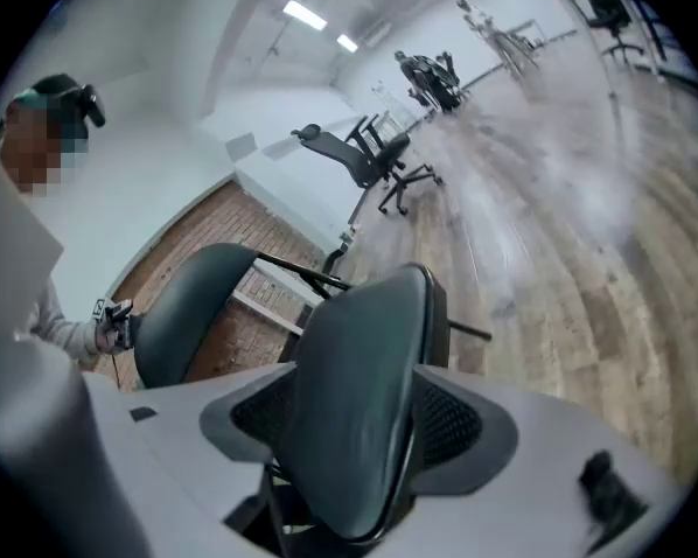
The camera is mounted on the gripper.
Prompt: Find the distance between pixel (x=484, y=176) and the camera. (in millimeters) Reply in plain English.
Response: Pixel (x=484, y=176) is at a depth of 883 millimeters.

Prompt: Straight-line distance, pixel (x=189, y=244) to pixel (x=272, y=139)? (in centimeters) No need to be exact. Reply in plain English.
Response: A string stretched from pixel (x=189, y=244) to pixel (x=272, y=139) would measure 184 centimeters.

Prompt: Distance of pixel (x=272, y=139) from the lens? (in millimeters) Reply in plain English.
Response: The range from the camera to pixel (x=272, y=139) is 1971 millimeters.

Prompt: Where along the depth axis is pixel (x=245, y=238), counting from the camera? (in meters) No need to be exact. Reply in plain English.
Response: Measured from the camera, pixel (x=245, y=238) is 1.55 meters away.

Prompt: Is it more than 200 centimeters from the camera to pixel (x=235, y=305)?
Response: No

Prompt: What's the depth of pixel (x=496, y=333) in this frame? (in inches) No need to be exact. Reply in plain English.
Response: Along the camera's viewing axis, pixel (x=496, y=333) is 17 inches out.

